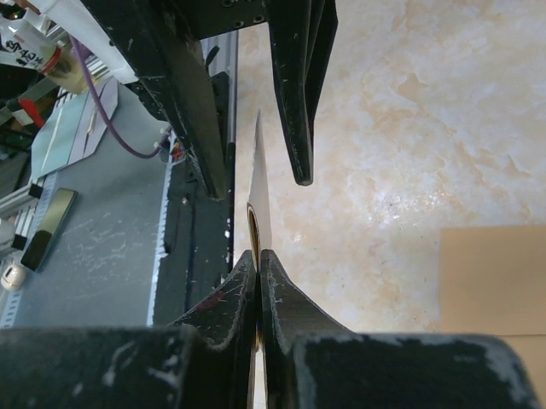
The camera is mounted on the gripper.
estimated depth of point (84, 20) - 0.388 meters.
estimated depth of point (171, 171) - 0.577 meters.
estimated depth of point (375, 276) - 0.350 meters.
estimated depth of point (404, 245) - 0.348 meters.
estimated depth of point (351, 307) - 0.350 meters.
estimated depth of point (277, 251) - 0.420 meters.
